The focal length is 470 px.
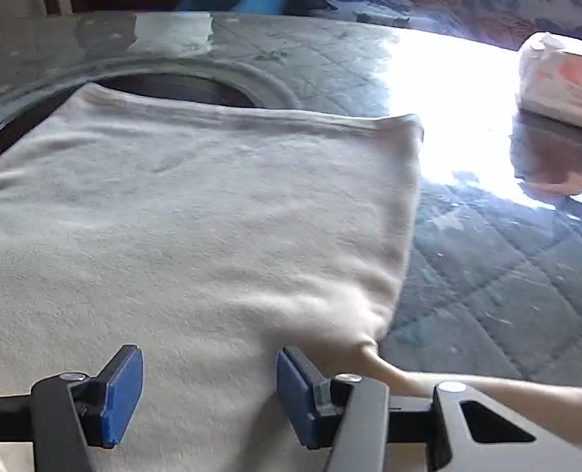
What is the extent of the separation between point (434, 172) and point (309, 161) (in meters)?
0.082

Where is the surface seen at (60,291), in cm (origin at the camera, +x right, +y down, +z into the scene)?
(-10.7, 2.6, 20.2)

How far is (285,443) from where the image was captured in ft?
0.487

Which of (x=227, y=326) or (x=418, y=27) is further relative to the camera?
(x=418, y=27)

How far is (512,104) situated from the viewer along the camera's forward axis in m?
0.389

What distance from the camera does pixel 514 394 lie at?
6.28 inches

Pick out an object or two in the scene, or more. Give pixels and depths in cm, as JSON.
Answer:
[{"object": "quilted round table", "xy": [560, 260], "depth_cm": 23.3}]

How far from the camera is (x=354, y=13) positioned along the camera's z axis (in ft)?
4.859

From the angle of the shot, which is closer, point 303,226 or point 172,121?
point 303,226

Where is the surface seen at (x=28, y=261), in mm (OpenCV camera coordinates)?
(-135, 13, 217)

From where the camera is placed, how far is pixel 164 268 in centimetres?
21.6

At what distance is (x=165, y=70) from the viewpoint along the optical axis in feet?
1.405

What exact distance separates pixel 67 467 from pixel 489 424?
0.073m

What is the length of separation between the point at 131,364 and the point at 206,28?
1.668 feet

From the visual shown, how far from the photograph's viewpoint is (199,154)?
0.302 metres

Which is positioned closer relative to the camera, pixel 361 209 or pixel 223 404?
pixel 223 404

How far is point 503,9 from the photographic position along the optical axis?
149.7cm

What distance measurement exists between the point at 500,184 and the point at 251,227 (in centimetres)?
16.7
